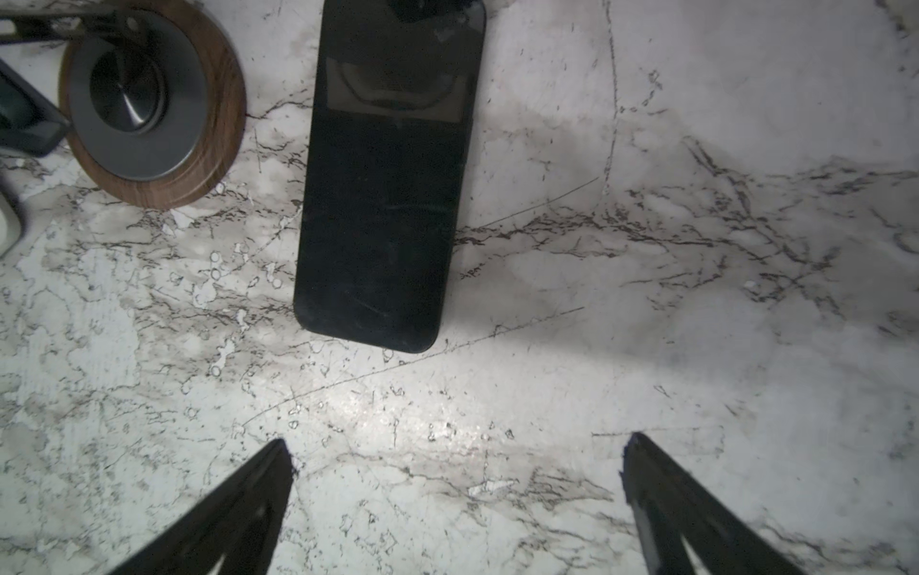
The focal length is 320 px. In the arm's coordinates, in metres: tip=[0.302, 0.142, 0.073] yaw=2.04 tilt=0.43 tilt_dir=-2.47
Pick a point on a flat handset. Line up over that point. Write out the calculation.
Flat handset: at (388, 200)
Where the gripper would land: (455, 382)
Gap right in the picture: about -0.029 m
Gap up in the picture: about 0.080 m
Picture right, in the arm's axes = (cos(yaw), sin(yaw)) = (cos(2.04), sin(2.04)) = (-0.452, 0.892)
Picture up, in the arm's axes = (-sin(yaw), cos(yaw)) = (-0.892, -0.452)
Move = gap right * picture right + gap up * picture up = -0.029 * (-0.452, 0.892) + 0.080 * (-0.892, -0.452) = (-0.058, -0.062) m
New position = tip + move = (0.302, 0.142) + (-0.058, -0.062) = (0.244, 0.080) m
Distance to move = sqrt((-0.058)^2 + (-0.062)^2) = 0.085 m
Lined up before the move (within 0.02 m)? 0.085 >= 0.02, so no
